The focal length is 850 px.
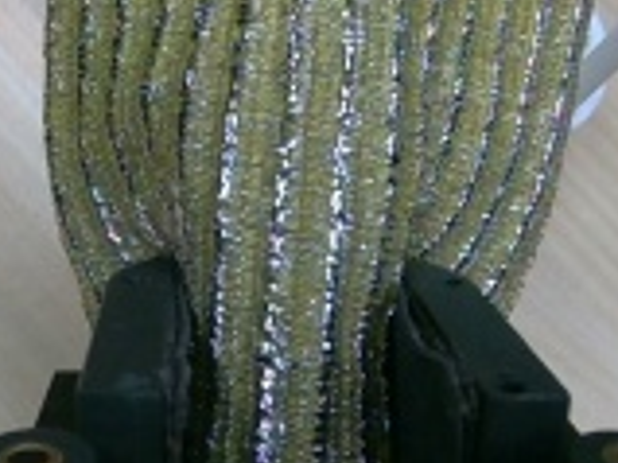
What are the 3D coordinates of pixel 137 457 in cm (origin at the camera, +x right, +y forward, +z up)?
(-1.5, 7.1, -2.0)

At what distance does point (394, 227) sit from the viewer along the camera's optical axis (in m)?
0.09

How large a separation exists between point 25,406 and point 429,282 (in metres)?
0.12

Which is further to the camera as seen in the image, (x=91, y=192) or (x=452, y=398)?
(x=91, y=192)

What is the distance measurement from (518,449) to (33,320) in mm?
136

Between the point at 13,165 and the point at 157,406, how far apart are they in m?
0.14

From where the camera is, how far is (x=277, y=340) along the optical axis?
8.9 centimetres

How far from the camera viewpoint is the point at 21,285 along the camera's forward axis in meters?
0.19

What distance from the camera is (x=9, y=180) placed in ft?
0.64

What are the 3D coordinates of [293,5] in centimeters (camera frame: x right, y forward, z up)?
(-0.2, 8.9, 2.3)

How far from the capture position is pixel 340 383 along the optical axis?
9.0cm

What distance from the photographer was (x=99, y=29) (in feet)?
0.31

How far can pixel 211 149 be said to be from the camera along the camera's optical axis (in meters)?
0.09

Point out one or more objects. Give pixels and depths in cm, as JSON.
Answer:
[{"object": "gold-and-silver striped metallic scouring sponge", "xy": [320, 83], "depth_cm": 9.0}]

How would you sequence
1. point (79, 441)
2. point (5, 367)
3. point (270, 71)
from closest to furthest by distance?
point (79, 441)
point (270, 71)
point (5, 367)

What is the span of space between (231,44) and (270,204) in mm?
17

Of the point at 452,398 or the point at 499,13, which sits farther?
the point at 499,13

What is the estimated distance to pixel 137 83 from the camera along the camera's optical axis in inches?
3.72
